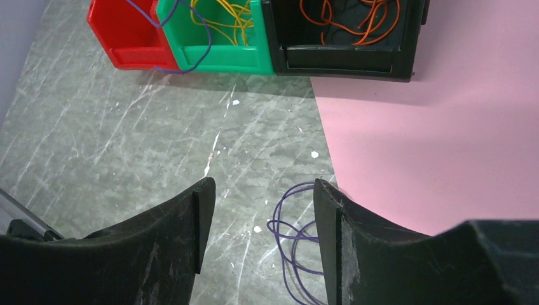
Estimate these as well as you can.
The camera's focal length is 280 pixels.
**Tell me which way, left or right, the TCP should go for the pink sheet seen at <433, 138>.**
right

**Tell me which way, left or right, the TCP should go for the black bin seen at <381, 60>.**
right

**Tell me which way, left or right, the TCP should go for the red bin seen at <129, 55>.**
left

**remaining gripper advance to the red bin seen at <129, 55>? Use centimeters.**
23.1 centimeters

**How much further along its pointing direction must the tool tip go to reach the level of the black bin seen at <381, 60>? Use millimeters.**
113 millimeters

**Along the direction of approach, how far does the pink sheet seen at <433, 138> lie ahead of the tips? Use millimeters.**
74 millimeters

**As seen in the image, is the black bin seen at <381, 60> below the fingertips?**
no

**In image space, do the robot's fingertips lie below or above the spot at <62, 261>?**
above

